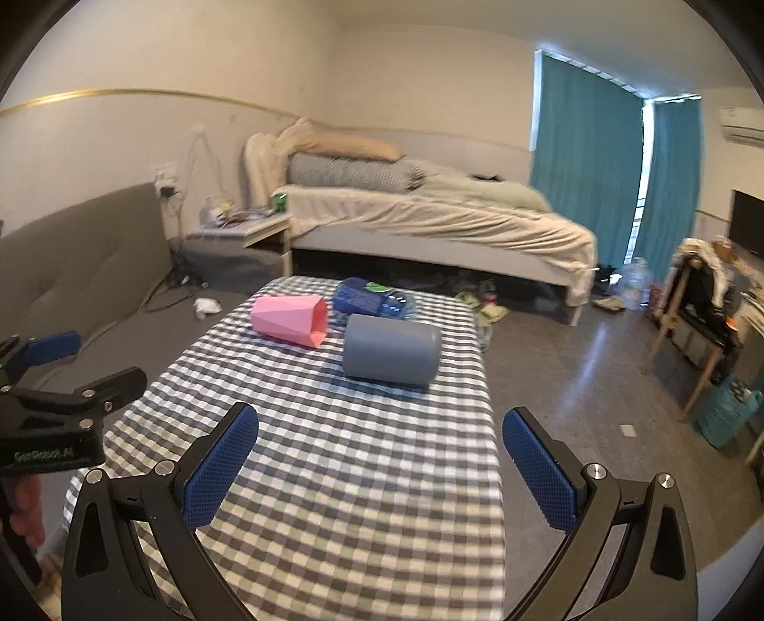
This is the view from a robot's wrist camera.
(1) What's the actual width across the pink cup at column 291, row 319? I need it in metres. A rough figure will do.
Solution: Probably around 0.06 metres.
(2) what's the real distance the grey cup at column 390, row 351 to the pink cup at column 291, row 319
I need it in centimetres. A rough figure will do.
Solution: Close to 14 centimetres.
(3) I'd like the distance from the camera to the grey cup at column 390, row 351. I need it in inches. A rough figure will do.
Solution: Roughly 12 inches from the viewpoint.
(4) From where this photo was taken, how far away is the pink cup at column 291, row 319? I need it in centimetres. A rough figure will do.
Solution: Estimated at 36 centimetres.
